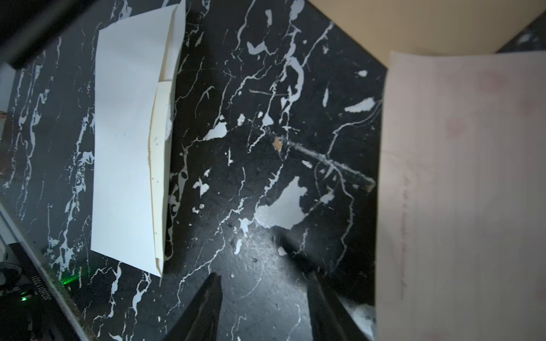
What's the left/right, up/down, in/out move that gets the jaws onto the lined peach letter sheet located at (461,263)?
Should be 0.089 metres to the right, 0.015 metres up and 0.001 metres back.
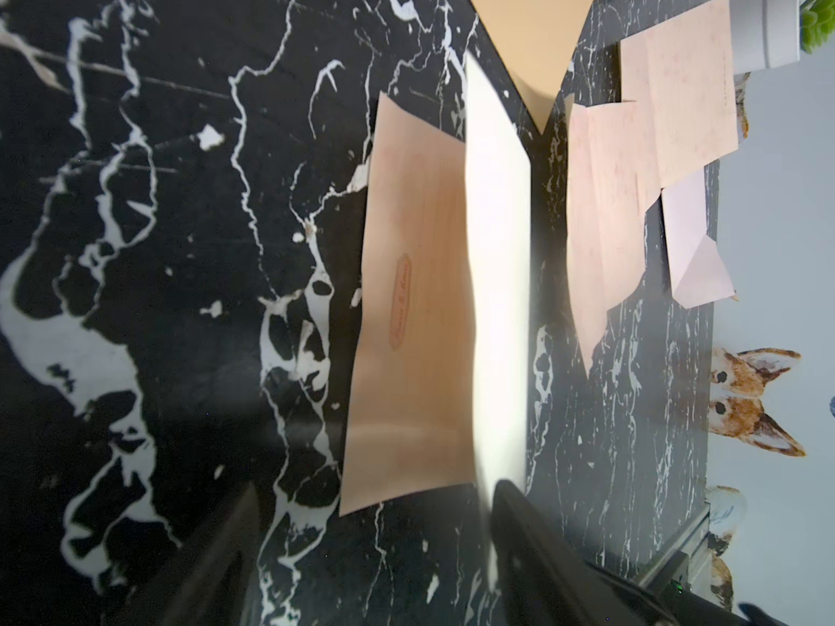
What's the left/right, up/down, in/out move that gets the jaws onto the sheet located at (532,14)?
Should be 0.086 metres to the right, 0.128 metres up and 0.178 metres forward.
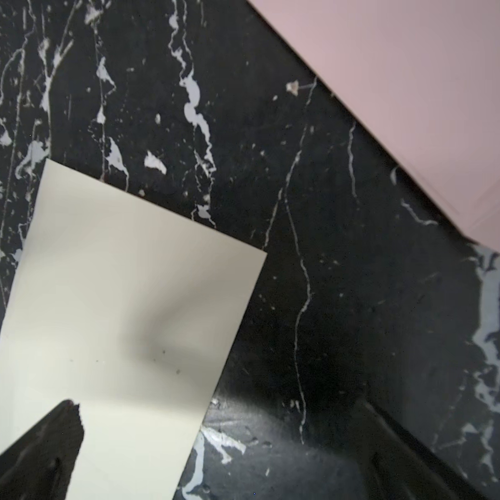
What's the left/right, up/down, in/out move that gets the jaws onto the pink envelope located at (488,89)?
Should be 0.087 metres to the right, 0.092 metres up and 0.041 metres forward.
